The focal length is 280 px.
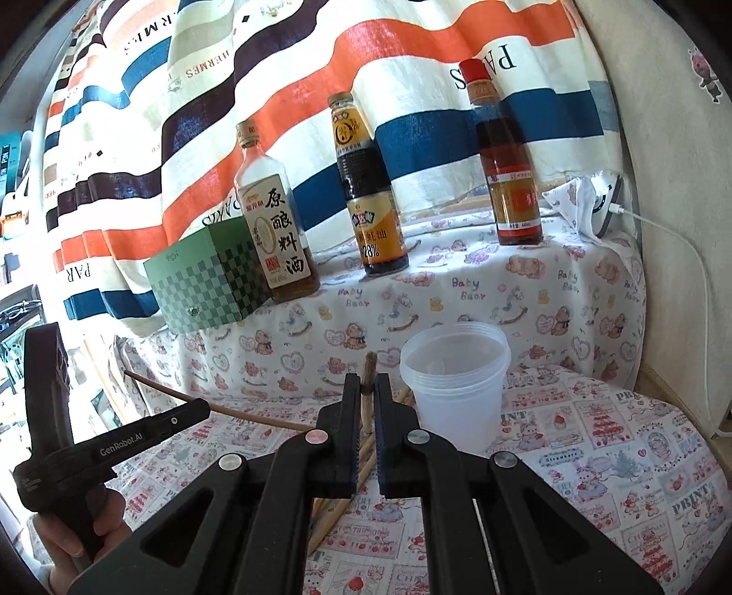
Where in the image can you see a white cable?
(615, 208)

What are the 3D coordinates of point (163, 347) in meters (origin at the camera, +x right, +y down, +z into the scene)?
(-0.389, 0.073, 0.432)

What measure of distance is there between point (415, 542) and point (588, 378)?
26.8cm

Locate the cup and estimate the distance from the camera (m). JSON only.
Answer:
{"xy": [455, 380], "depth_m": 0.192}

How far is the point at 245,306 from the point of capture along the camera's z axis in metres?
0.351

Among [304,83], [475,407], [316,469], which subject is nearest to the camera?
[316,469]

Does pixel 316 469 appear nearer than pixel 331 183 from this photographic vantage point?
Yes

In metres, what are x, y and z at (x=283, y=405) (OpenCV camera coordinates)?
(-0.124, 0.145, 0.392)

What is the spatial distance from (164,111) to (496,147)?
496mm

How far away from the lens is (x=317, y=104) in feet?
0.993

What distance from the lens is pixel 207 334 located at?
0.388 meters

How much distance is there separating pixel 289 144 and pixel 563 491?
1.612 ft

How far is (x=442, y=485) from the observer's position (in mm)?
58

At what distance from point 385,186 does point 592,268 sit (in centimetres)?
26.6

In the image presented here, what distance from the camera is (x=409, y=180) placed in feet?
0.894

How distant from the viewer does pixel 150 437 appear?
0.374ft

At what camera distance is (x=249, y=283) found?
36.4 cm

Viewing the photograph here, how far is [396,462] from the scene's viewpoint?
73 mm

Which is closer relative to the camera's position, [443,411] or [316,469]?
[316,469]
